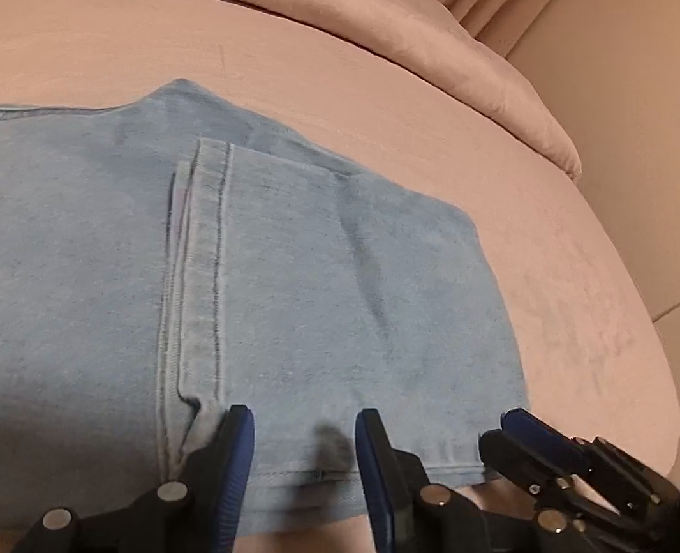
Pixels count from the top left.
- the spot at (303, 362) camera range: 14.5 centimetres.
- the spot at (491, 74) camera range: 59.5 centimetres.
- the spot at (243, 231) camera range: 16.2 centimetres.
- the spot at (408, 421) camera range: 15.6 centimetres.
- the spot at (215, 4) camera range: 36.2 centimetres.
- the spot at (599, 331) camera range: 38.0 centimetres.
